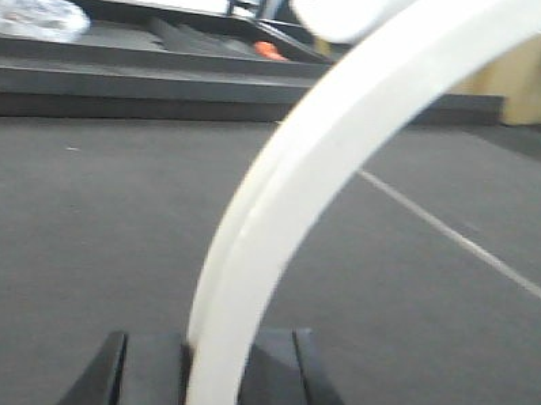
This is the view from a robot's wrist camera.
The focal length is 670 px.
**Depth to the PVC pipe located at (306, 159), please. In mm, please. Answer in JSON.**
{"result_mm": 106}

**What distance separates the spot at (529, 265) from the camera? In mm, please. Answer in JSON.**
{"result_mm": 1056}

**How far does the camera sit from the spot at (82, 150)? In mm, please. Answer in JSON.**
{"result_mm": 1003}

